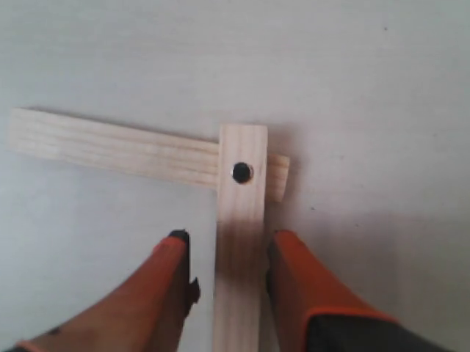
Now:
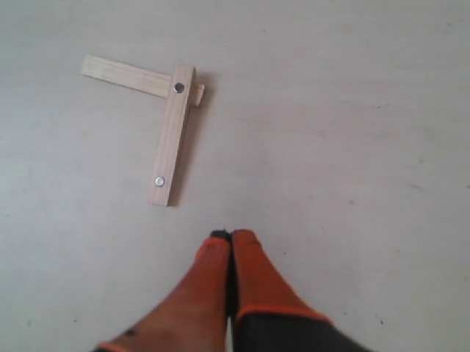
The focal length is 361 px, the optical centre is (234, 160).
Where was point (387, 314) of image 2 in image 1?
out of view
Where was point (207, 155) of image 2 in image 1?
hidden
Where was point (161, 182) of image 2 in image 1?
out of view
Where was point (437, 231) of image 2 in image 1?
out of view
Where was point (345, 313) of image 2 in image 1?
out of view
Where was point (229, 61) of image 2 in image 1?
[326, 98]
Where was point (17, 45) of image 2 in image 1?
out of view
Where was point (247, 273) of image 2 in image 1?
on the gripper
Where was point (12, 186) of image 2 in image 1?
out of view
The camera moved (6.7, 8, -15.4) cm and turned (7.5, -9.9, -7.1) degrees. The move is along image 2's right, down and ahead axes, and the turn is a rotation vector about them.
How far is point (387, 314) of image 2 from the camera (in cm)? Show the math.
Match in image 1: out of view, so can't triangulate
Depth: about 24.4 cm
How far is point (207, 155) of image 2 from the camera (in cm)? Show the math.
Match in image 1: hidden, so can't triangulate
Depth: about 28.4 cm
